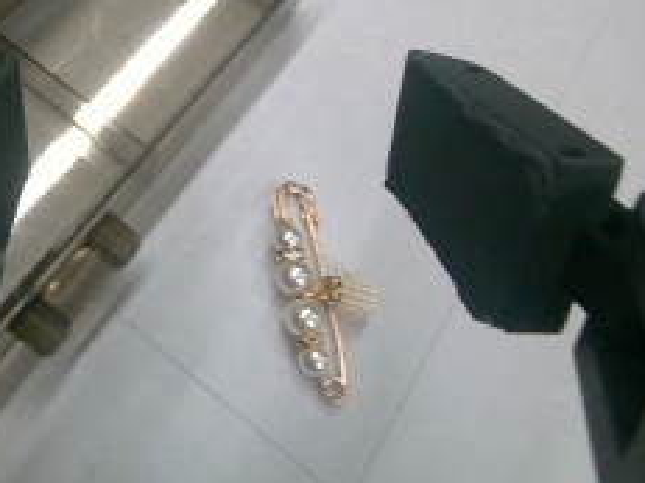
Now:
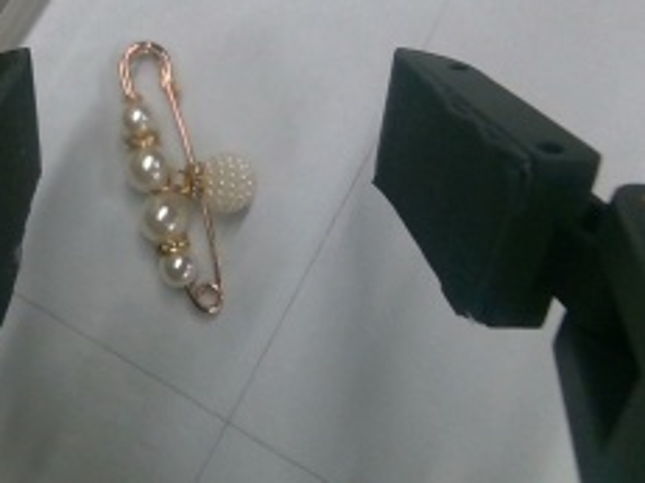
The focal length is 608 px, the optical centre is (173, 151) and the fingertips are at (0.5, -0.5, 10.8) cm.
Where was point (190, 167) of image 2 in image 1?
[327, 279]
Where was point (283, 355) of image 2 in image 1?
[394, 452]
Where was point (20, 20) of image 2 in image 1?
[197, 155]
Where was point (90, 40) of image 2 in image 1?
[249, 176]
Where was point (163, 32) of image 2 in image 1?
[305, 177]
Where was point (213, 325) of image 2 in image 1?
[337, 415]
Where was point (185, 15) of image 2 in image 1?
[321, 168]
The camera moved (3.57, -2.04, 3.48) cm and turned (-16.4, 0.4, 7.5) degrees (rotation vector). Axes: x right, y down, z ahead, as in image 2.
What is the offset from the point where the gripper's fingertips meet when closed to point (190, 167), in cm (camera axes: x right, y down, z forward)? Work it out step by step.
In image 1: (327, 279)
Lens distortion: small
Corrected for the turn = (327, 279) rotated by (16.4, -0.4, -7.5) degrees = (324, 83)
Parallax in x = 324 - 190 = 134 px
Pixels from centre = 324 - 173 = 151 px
Depth = (focal length × move right - pixels from centre × move ahead) / parallax = (608 × 3.57 - 151 × 3.48) / 134 = (2170.56 - 525.48) / 134 = 1645.08 / 134 = 12.3 cm
Right of the camera = (x - centre x) × depth / focal length = (190 - 173) × 12.3 / 608 = 0.3 cm
Down from the camera = (y - centre y) × depth / focal length = (167 - 151) × 12.3 / 608 = 0.3 cm
From the fingertips = (right, down, depth) - fingertips = (0.3, 0.3, 12.3) - (0.5, -0.5, 10.8) = (-0.2, 0.8, 1.5) cm
Between the fingers? maybe
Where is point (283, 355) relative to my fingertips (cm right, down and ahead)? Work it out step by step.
In image 1: (394, 452)
Lens distortion: small
Corrected for the turn = (394, 452) rotated by (16.4, -0.4, -7.5) degrees = (394, 230)
Parallax in y = 230 - 355 = -125 px
Pixels from centre = 230 - 151 = 79 px
Depth = (focal length × move down - pixels from centre × move ahead) / parallax = (608 × (-2.04) - 79 × 3.48) / (-125) = (-1240.32 - 274.92) / (-125) = -1515.24 / (-125) = 12.1 cm
Right of the camera = (x - centre x) × depth / focal length = (283 - 173) × 12.1 / 608 = 2.2 cm
Down from the camera = (y - centre y) × depth / focal length = (355 - 151) × 12.1 / 608 = 4.1 cm
From the fingertips = (right, down, depth) - fingertips = (2.2, 4.1, 12.1) - (0.5, -0.5, 10.8) = (1.7, 4.6, 1.3) cm
Between the fingers? no
